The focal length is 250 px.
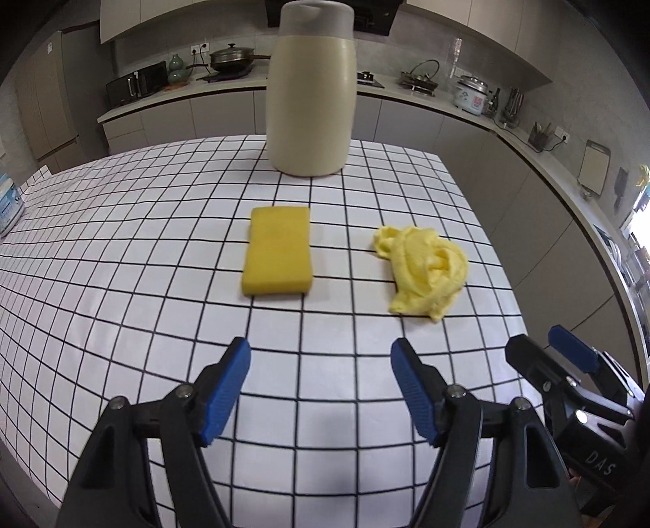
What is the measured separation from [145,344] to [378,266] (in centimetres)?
24.1

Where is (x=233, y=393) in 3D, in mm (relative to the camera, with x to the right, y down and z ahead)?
(-34, 48, 89)

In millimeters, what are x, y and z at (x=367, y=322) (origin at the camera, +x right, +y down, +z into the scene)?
(44, 40, 213)

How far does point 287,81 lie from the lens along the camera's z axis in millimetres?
230

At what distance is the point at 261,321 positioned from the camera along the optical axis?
0.206 m

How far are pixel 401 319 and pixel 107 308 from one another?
30.4 centimetres

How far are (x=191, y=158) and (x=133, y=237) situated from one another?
20.2 cm

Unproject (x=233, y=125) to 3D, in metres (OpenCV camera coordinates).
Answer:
(-0.539, -0.974, 1.319)

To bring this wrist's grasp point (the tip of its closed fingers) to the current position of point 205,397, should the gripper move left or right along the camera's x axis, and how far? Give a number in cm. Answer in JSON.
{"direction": "left", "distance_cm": 3.8}

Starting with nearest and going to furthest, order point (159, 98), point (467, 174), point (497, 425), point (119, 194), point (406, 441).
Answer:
point (497, 425) < point (406, 441) < point (119, 194) < point (159, 98) < point (467, 174)

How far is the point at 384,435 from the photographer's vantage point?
155 millimetres

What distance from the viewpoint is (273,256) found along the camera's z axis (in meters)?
0.218

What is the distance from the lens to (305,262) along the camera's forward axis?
8.58 inches

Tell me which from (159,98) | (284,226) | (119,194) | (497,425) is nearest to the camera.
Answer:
(497,425)

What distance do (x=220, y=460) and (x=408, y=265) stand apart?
0.224 m

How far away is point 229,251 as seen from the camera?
0.250 metres

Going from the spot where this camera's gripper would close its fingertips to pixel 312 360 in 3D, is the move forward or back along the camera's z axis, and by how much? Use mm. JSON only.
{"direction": "forward", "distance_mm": 59}

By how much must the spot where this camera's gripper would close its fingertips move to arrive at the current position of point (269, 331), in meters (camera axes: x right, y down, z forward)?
(-0.040, 0.011, 0.071)

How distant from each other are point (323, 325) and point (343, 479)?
0.130 meters

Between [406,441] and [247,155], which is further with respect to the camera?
[247,155]

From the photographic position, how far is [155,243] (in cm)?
25.0

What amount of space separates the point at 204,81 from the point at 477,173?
2.122 meters

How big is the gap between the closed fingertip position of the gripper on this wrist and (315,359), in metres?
0.067

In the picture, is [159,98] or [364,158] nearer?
[364,158]

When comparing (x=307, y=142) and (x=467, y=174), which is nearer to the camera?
(x=307, y=142)

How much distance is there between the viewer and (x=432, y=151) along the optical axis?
143.2 cm

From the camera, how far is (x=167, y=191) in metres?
0.310
